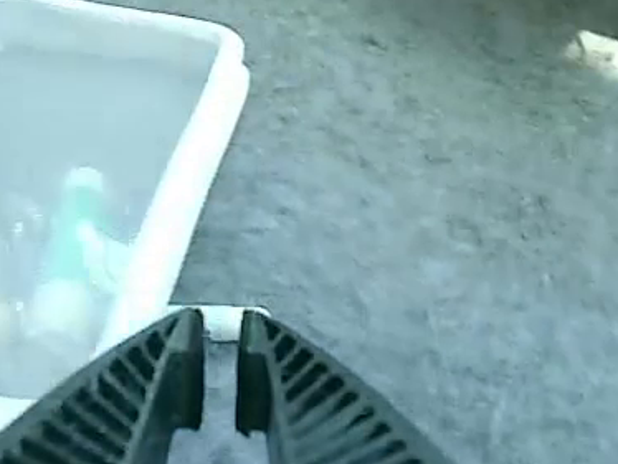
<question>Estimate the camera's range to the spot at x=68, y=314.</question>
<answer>0.25 metres</answer>
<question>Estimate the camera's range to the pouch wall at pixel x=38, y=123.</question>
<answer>0.30 metres</answer>
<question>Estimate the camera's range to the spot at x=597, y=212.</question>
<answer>0.30 metres</answer>
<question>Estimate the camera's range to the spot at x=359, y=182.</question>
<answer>0.30 metres</answer>
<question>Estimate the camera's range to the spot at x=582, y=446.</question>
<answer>0.24 metres</answer>
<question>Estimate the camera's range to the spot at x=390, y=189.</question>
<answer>0.29 metres</answer>
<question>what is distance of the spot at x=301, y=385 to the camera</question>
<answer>0.11 metres</answer>
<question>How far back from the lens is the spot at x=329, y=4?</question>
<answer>0.36 metres</answer>
